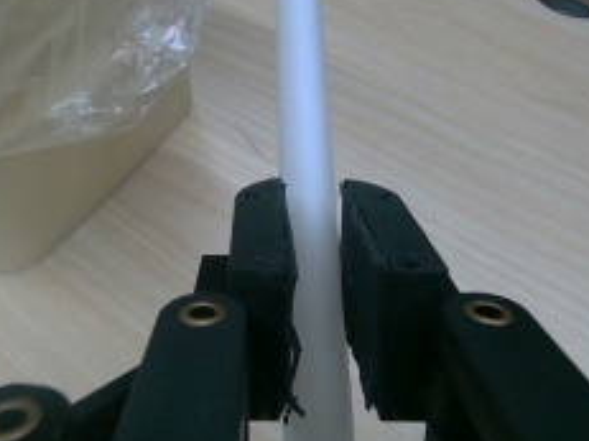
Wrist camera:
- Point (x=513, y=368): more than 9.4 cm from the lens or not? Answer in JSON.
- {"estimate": false}
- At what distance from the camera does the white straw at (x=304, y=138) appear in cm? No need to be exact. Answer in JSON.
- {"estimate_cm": 12}
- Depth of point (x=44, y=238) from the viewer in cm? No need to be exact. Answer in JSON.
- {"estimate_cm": 23}
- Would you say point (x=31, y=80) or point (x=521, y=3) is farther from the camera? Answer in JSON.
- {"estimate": "point (x=521, y=3)"}
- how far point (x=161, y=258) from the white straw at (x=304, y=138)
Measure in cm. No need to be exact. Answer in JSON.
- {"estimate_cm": 14}
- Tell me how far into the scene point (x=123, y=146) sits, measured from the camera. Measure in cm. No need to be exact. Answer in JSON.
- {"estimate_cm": 24}
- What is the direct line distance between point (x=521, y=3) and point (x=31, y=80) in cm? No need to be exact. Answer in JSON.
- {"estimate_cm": 30}
